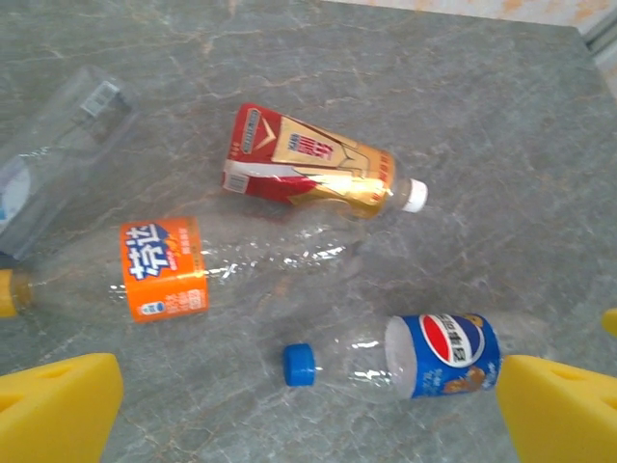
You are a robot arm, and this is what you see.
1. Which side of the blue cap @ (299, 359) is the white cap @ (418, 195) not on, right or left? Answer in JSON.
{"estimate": "left"}
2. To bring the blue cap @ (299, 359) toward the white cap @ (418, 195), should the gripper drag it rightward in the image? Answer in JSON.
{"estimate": "yes"}
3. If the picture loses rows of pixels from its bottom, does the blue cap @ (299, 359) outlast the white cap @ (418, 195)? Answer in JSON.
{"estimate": "no"}
